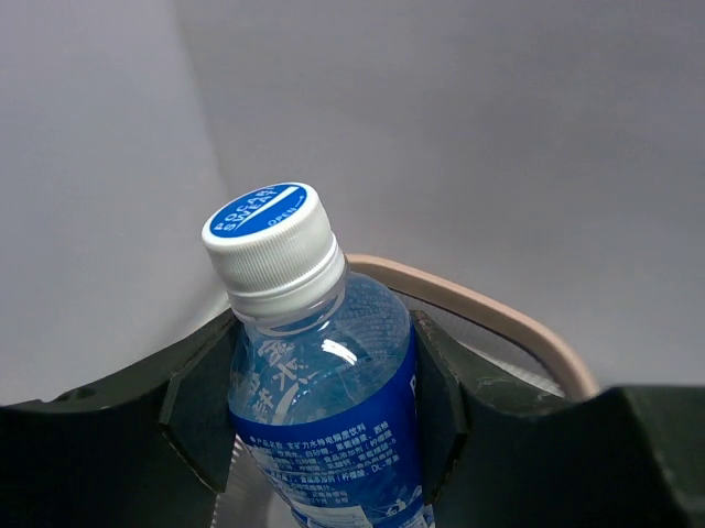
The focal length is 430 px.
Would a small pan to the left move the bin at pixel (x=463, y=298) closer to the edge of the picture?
yes
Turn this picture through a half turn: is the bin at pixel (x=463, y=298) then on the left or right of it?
left
